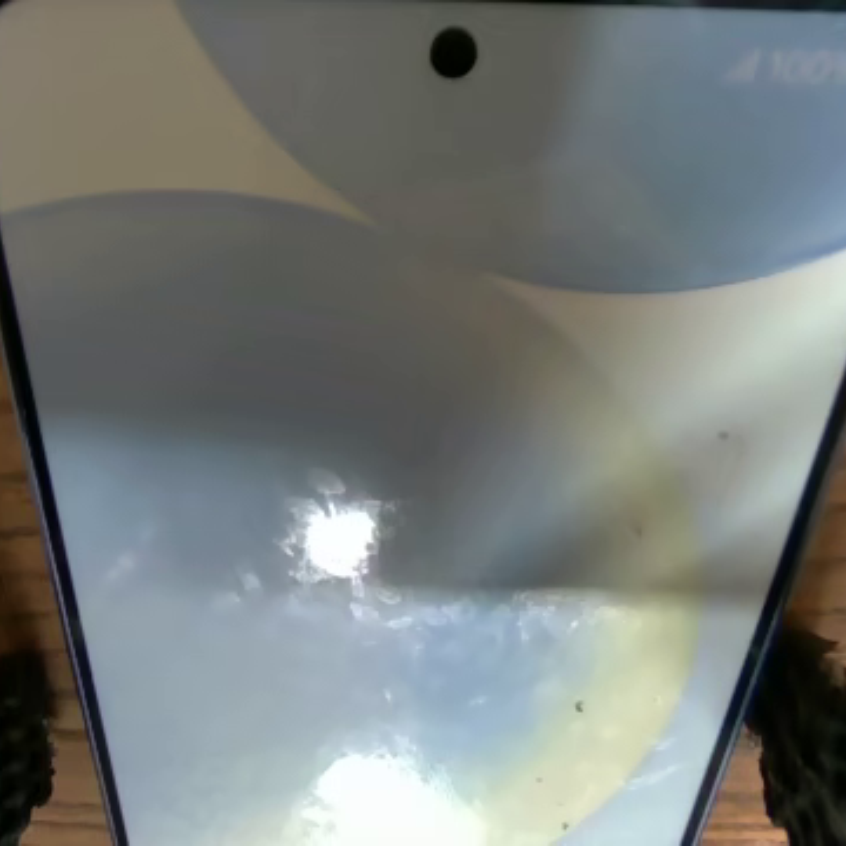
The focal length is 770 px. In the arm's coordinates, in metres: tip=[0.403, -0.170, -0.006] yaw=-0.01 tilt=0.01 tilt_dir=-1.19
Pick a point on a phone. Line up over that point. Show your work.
Phone: at (442, 257)
Going straight down, the gripper lands at: (373, 694)
Error right in the picture ≈ 0.004 m
Error up in the picture ≈ 0.057 m
Picture right, in the arm's axes = (cos(yaw), sin(yaw)) = (cos(-0.01), sin(-0.01)) = (1.000, -0.010)
Picture up, in the arm's axes = (-sin(yaw), cos(yaw)) = (0.010, 1.000)
Move = error right · picture right + error up · picture up = 0.004 · (1.000, -0.010) + 0.057 · (0.010, 1.000) = (0.005, 0.057) m
New position = tip + move = (0.403, -0.170) + (0.005, 0.057) = (0.408, -0.113) m
Length of the move = √(0.005² + 0.057²) = 0.057 m
Already lined up (within 0.02 m)? 0.057 ≥ 0.02, so no
